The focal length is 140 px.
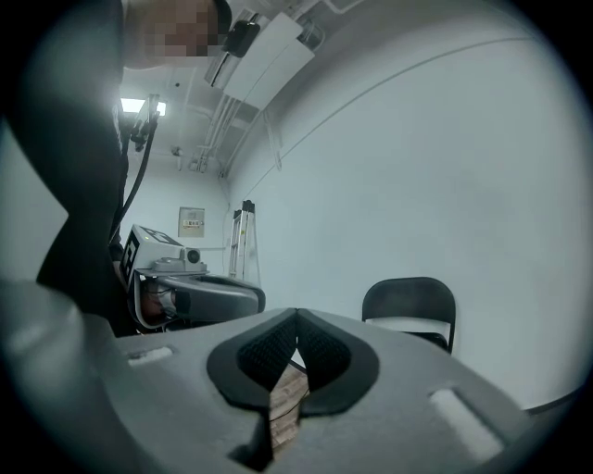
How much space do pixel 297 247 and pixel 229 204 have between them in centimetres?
227.2

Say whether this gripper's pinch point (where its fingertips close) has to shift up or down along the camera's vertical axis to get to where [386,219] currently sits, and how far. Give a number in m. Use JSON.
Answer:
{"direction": "up", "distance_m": 0.152}

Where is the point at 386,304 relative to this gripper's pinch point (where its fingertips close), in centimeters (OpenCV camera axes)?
(46.5, 28.9, 51.2)

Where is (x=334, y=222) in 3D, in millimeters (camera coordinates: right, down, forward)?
(242, -108, 936)

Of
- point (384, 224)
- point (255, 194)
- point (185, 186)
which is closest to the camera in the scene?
point (384, 224)

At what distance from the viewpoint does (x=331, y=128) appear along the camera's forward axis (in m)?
0.958

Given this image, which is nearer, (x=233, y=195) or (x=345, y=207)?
(x=345, y=207)

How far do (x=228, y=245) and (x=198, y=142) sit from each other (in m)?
2.108

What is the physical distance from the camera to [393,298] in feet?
1.963

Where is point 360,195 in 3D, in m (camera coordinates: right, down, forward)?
(0.379, -0.260, 0.792)

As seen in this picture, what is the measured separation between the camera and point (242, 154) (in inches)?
93.97

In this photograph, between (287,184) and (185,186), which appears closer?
(287,184)

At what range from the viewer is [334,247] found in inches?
36.45

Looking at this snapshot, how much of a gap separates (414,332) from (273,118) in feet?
8.808

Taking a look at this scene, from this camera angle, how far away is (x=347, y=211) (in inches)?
33.85

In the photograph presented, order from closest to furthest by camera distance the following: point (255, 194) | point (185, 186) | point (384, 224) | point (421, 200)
point (421, 200) < point (384, 224) < point (255, 194) < point (185, 186)

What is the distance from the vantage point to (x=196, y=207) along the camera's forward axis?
2445 mm

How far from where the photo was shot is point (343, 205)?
889 millimetres

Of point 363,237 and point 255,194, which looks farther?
point 255,194

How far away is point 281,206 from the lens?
1396mm

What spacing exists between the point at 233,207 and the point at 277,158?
1.495 m

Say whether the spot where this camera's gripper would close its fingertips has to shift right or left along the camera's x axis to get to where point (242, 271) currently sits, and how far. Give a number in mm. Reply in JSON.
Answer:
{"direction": "left", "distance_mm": 680}

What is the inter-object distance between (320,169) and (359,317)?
1.087 m

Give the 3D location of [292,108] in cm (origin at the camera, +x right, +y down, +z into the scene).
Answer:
(-7.9, -162.2, 137.7)

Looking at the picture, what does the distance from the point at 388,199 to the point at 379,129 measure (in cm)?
46.9

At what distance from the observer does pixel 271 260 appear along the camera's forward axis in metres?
1.468

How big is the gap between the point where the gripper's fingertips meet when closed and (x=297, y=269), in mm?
1086
